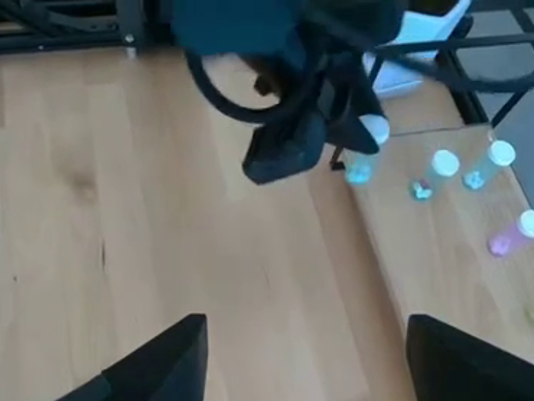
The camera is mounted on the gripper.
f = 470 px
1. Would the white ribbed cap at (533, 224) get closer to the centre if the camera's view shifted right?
Yes.
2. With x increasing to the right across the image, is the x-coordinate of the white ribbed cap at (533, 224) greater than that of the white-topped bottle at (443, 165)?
Yes.
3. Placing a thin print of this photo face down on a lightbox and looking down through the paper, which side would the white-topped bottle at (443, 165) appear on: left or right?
Left.
